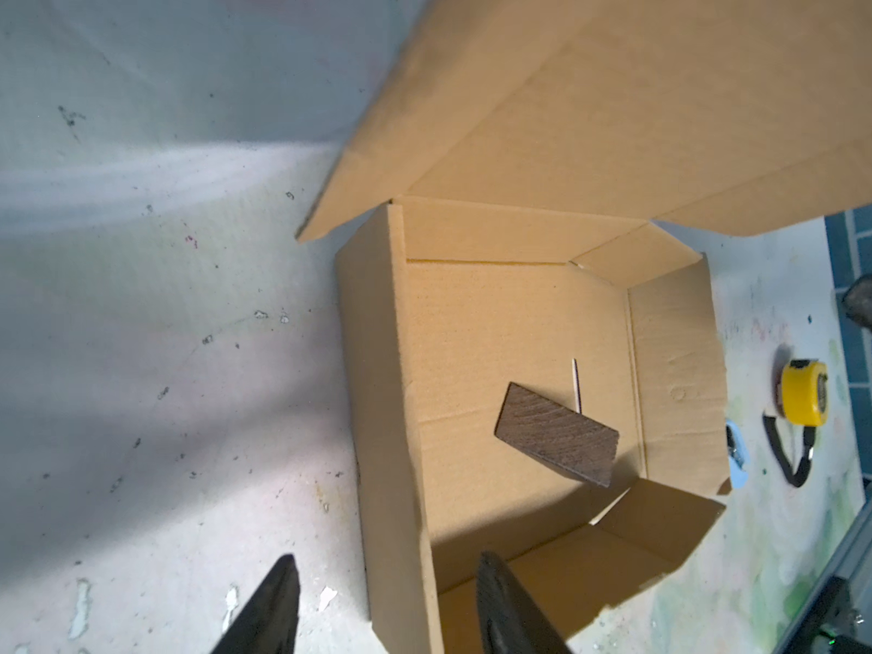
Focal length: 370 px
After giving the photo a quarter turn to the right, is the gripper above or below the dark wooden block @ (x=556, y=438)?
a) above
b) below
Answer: a
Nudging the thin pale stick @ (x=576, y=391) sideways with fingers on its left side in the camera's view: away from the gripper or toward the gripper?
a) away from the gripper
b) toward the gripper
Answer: a
